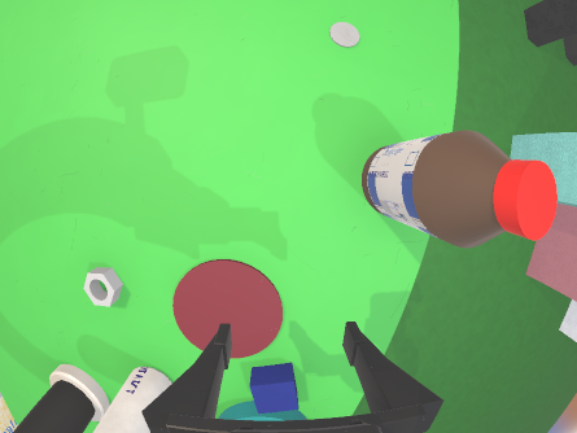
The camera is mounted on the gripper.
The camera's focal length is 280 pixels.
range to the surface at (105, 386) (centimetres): 23.3
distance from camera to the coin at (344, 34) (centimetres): 19.2
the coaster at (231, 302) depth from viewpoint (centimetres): 21.9
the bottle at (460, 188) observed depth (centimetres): 10.1
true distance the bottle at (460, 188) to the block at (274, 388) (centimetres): 21.3
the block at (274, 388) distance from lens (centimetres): 20.8
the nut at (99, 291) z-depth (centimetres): 20.9
